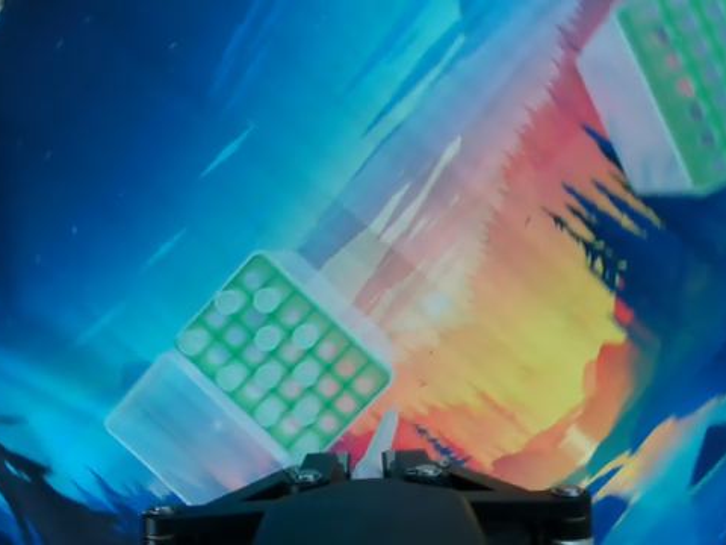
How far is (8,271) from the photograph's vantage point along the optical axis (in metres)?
0.596

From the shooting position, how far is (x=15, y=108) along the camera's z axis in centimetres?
59.0

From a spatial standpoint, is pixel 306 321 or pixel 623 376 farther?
pixel 623 376

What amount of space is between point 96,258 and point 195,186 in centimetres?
10.7

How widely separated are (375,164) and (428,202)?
0.178 feet

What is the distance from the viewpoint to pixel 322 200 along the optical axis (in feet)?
1.892

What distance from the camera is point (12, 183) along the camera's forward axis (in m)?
0.594

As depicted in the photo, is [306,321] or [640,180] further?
[640,180]

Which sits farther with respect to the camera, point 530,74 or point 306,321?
point 530,74

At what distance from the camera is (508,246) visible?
0.569m

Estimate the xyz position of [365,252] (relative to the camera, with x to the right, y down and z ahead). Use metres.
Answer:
(0.002, -0.017, 0.577)

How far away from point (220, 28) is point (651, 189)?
0.368m

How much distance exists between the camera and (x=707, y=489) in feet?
1.874

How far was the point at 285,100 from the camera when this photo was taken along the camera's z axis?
1.880 ft

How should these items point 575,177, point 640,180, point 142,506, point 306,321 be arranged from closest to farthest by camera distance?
point 306,321 < point 640,180 < point 575,177 < point 142,506

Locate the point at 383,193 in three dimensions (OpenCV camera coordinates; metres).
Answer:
(0.017, -0.067, 0.573)

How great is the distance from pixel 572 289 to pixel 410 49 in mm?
239

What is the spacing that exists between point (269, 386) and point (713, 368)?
0.370 metres

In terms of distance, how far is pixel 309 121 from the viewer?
1.879 ft

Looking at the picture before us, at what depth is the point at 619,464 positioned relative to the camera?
0.575 m

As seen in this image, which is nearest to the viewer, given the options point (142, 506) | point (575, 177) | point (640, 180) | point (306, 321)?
point (306, 321)

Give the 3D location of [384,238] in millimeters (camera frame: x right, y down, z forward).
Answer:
(19, -29, 575)

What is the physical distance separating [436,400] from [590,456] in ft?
0.454
